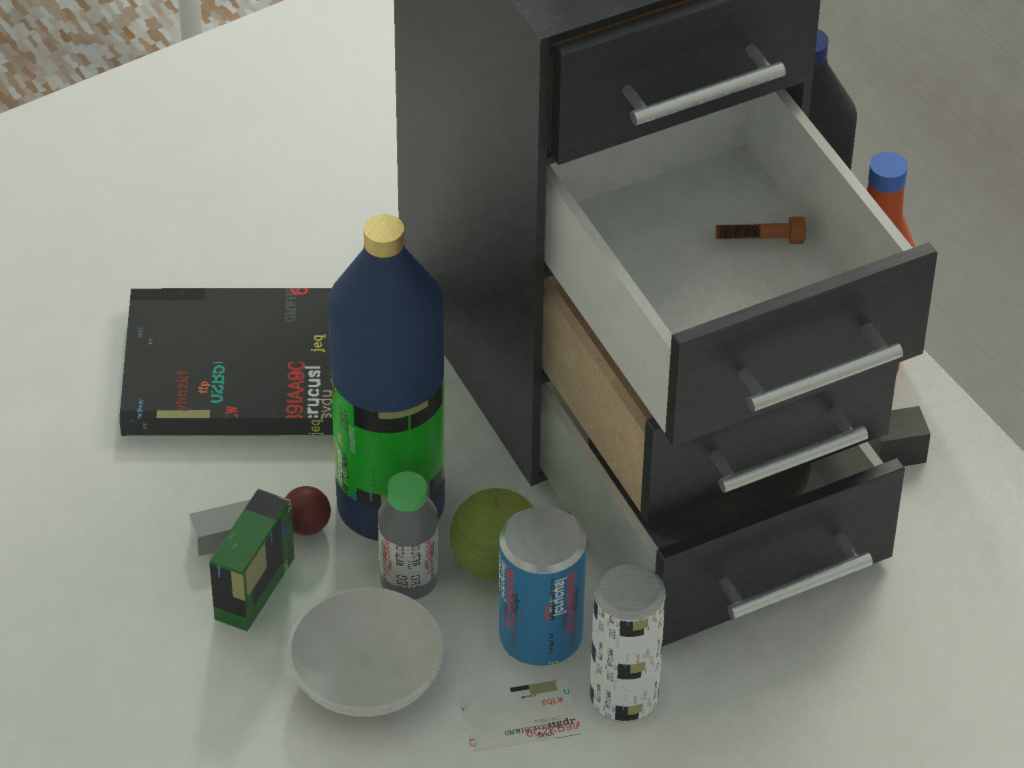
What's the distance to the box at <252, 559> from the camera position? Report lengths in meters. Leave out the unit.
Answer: 2.60
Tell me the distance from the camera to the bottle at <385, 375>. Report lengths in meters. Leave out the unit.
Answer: 2.56
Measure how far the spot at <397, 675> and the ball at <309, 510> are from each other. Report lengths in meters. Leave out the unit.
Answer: 0.16
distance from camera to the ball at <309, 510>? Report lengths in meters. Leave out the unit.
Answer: 2.68
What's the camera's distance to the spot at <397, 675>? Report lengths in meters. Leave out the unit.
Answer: 2.61
